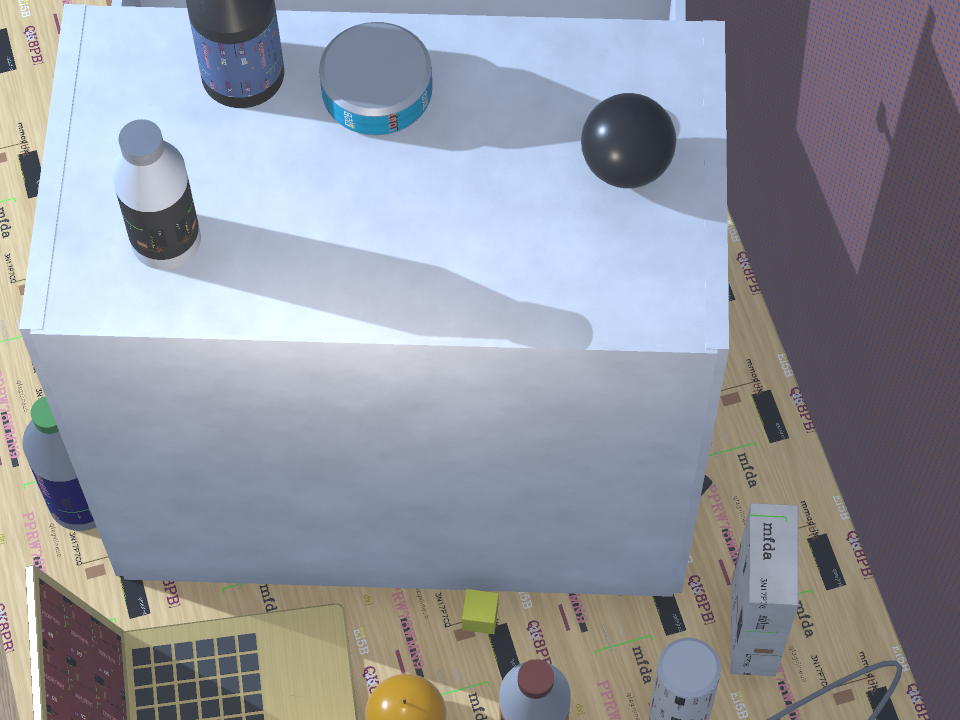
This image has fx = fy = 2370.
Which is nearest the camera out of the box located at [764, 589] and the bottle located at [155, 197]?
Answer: The bottle is in front.
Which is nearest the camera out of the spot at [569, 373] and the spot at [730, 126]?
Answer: The spot at [569, 373] is in front.
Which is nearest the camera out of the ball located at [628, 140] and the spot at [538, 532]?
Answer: The ball located at [628, 140] is in front.
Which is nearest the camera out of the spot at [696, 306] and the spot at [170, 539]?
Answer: The spot at [696, 306] is in front.
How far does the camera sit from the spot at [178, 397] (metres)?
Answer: Approximately 1.8 metres.
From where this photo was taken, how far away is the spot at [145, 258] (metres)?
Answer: Its depth is about 1.7 metres.
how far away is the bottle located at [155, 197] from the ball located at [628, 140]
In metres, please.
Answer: Straight line: 0.3 metres.
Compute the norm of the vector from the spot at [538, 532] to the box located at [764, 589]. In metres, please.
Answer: Looks like 0.2 metres.
